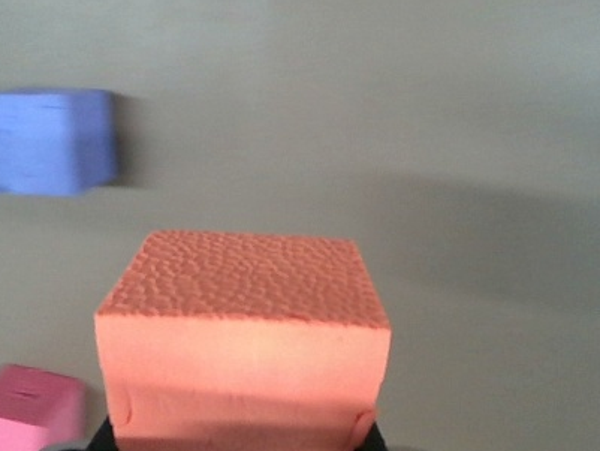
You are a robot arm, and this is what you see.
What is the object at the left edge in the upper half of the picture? It is a purple-blue block.
how far the purple-blue cube @ [39, 143] from the block @ [240, 390]
Report lengths in inches. Tell me briefly. That's roughly 10.4 inches.
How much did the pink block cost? The photo doesn't show what the pink block cost.
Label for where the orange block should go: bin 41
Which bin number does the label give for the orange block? Bin 41
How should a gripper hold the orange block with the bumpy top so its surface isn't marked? Gently, by its opposite sides
depth of point [410, 69]
Report lengths in inches. Tell me briefly. Somewhere near 13.9 inches.
From where the camera is, is point [531, 247] the more distant one compared to the purple-blue cube @ [39, 143]? Yes
How far off is the block @ [240, 390] from whoever took this picture? Report lengths in inches. Tell me briefly. Roughly 4.6 inches.
